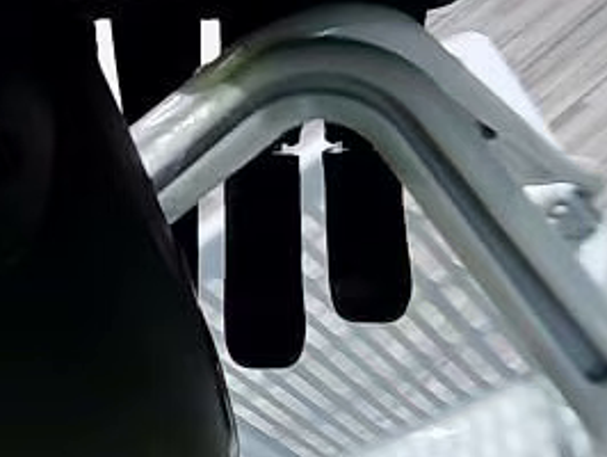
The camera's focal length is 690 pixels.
Query: For this image, is the spot at pixel x=90, y=83 less than 32 mm away from the camera?
Result: no
Query: For this image, is the spot at pixel x=297, y=391 less than 1000 mm away from the camera?
Result: yes
Query: For this image, is the spot at pixel x=347, y=382 less than 800 mm away from the camera?
Result: yes
Query: For this image, is the spot at pixel x=537, y=298 less than 200 mm away from the camera?
Result: yes
Query: For this image, is the spot at pixel x=7, y=398 less than 30 mm away from the camera?
Result: no
Query: For this image, is the spot at pixel x=363, y=122 less than 45 mm away from the camera?
Result: no
Query: What's the depth to the spot at pixel x=402, y=85?
Result: 76 mm
Query: Can you measure the spot at pixel x=363, y=122 to the spot at pixel x=402, y=85?
Result: 6 mm
